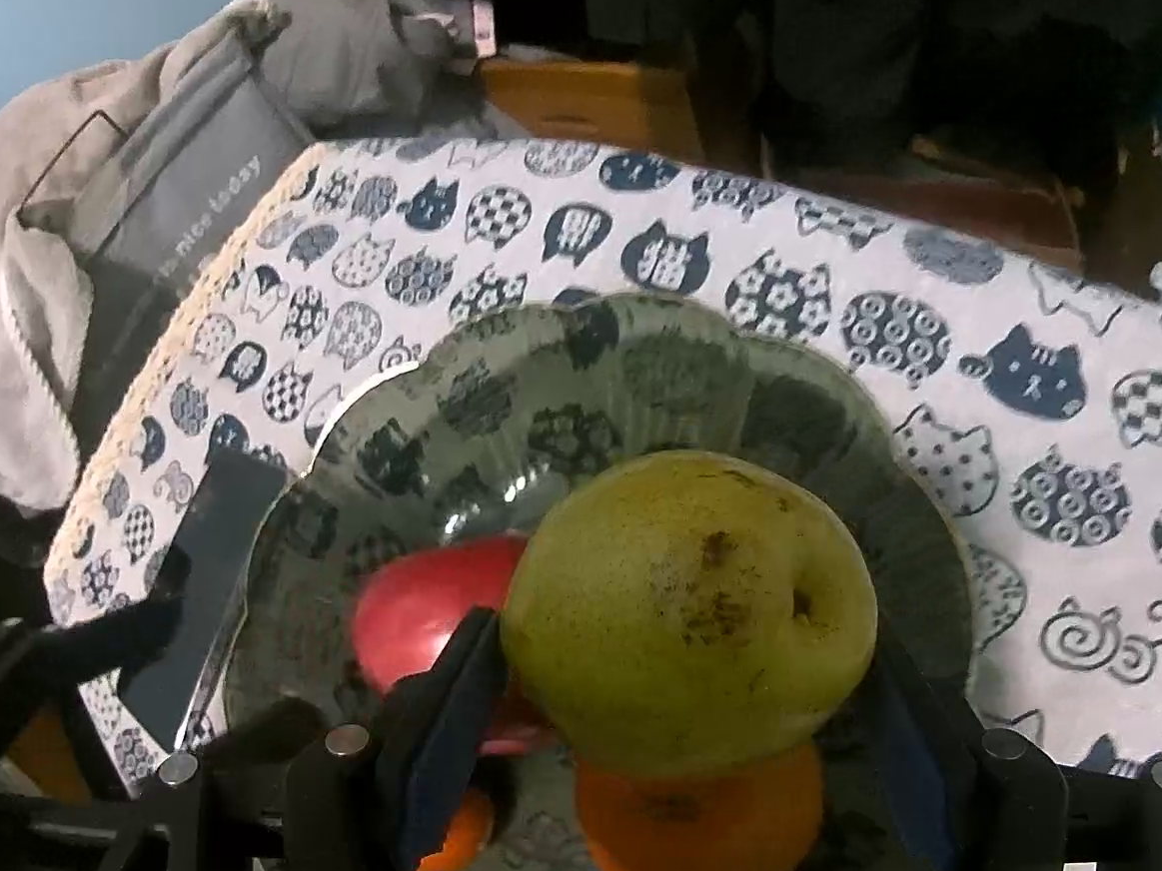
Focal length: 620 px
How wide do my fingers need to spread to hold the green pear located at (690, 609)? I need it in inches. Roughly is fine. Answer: roughly 2 in
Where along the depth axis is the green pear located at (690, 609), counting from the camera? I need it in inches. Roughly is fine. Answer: roughly 3 in
